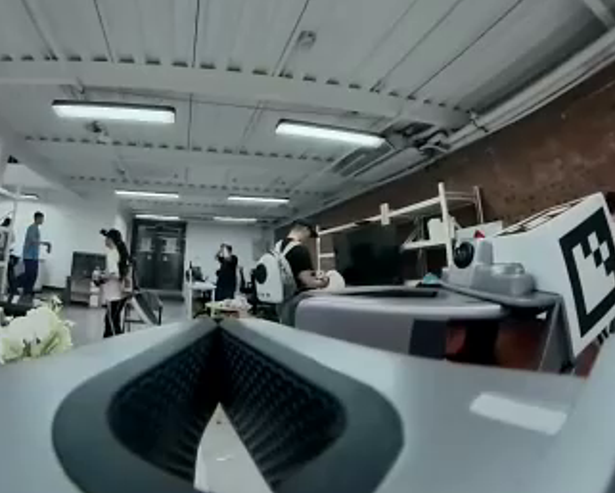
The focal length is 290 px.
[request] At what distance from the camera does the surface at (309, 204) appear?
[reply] 5.68 m.
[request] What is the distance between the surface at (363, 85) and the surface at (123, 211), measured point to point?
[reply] 4.34 m.
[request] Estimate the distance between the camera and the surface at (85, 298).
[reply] 4.33 m.
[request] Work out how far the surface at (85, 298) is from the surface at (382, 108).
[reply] 5.60 m.
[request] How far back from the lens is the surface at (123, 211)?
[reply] 4.40 m.
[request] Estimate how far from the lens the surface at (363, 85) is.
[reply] 2.70 m.
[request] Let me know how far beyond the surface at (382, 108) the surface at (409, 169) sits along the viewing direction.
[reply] 1.67 m.
